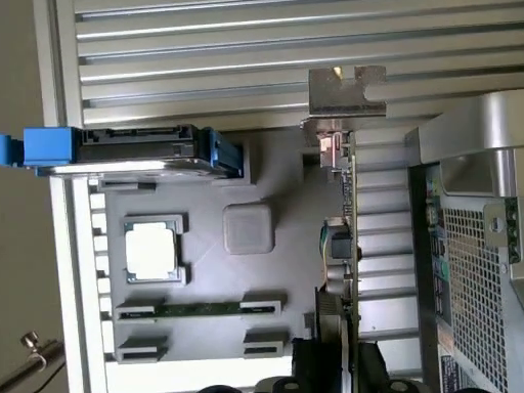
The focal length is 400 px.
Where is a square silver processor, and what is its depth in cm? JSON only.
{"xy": [150, 234], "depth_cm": 35.7}
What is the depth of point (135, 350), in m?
0.349
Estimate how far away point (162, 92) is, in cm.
37.6
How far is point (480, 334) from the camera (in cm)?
27.0
